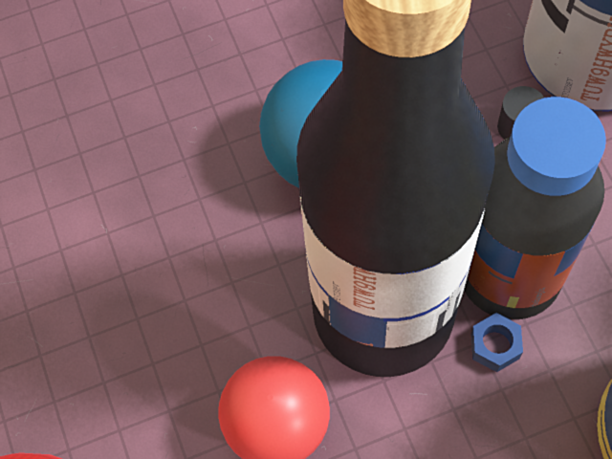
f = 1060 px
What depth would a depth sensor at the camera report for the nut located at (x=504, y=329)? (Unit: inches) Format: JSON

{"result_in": 17.2}

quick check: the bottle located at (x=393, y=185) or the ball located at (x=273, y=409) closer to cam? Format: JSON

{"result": "bottle"}

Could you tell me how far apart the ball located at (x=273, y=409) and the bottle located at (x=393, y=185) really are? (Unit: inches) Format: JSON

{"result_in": 5.1}

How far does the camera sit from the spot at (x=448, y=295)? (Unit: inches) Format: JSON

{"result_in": 14.6}

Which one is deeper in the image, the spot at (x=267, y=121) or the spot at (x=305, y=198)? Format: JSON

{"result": "spot at (x=267, y=121)"}

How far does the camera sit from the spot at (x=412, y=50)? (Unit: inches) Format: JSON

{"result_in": 9.6}

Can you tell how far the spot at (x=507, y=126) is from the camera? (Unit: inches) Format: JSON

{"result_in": 18.4}

